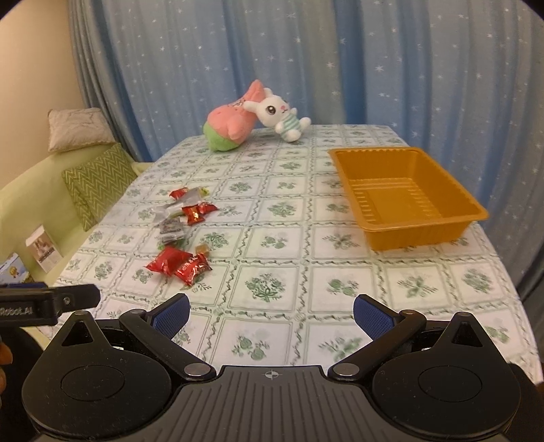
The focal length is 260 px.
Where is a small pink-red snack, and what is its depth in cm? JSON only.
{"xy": [170, 258], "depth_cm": 34.7}
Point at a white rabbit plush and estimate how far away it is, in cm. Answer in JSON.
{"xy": [272, 111], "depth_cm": 65.1}
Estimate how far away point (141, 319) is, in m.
0.080
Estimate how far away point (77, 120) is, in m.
1.060
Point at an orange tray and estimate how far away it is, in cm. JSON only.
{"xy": [405, 201], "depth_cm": 42.2}
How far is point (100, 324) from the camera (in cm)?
7.5
